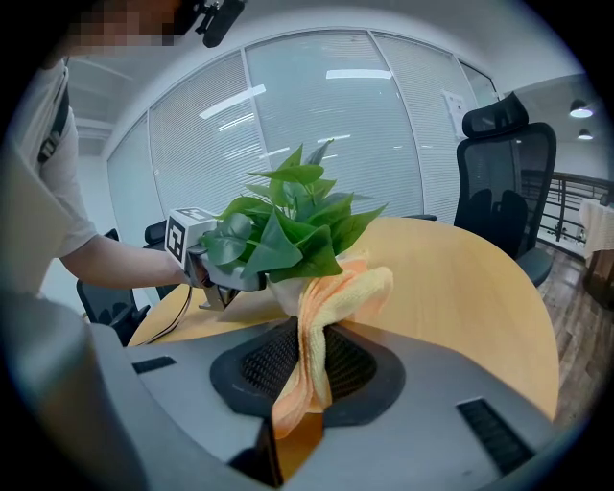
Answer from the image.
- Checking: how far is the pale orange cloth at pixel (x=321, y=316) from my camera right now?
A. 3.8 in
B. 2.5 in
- A.
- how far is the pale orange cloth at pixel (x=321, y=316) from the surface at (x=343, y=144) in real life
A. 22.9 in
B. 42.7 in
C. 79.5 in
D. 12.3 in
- B.
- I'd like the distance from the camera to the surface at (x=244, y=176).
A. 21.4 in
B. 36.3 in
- B.
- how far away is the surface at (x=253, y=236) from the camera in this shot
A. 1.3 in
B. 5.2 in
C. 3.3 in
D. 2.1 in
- B.
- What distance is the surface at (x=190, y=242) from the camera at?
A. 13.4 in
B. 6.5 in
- B.
